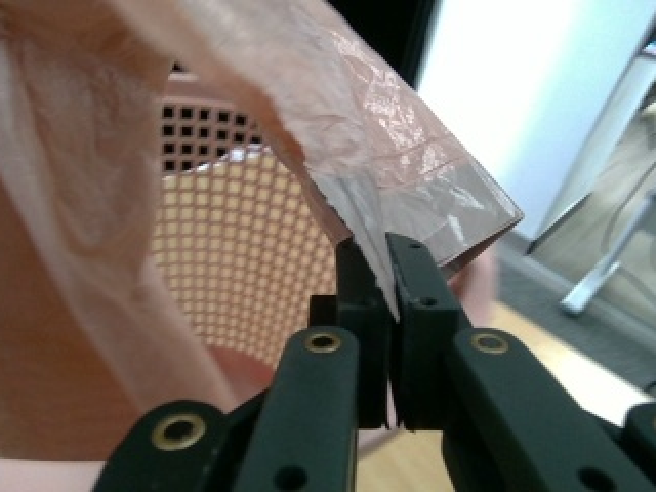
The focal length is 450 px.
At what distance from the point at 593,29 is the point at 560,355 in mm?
1369

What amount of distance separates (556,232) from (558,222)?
1.95 inches

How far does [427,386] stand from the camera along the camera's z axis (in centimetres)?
7.8

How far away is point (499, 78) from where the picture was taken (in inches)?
65.42

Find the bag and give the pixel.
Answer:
(388,154)

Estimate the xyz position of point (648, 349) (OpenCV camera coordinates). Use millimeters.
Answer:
(1109, 358, 1500)

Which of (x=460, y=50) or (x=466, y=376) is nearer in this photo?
(x=466, y=376)

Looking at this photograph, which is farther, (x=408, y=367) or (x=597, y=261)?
(x=597, y=261)

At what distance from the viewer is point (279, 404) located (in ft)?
0.19

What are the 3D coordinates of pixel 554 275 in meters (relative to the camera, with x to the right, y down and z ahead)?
(0.905, 0.119, 1.750)

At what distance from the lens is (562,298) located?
65.00 inches

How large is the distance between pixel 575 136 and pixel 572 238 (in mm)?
625

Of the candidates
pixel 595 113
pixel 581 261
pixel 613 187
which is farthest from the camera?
pixel 613 187

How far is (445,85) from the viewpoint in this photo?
1805 millimetres

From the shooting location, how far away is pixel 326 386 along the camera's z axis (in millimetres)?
60

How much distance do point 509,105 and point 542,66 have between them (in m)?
0.17

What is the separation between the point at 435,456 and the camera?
1.260ft

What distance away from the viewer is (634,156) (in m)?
3.16
